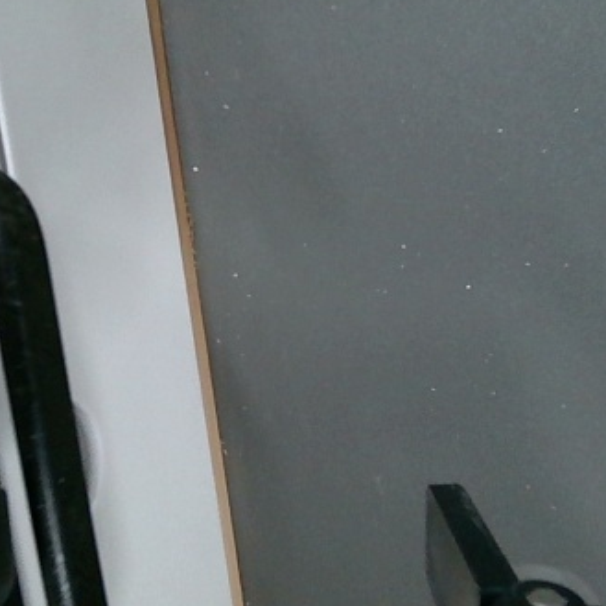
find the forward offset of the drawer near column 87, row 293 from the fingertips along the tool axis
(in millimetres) 57 mm
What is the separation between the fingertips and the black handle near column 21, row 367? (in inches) 2.4 in
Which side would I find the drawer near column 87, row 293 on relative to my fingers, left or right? Left
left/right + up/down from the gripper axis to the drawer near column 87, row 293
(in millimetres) 44 mm to the left / 48 mm up
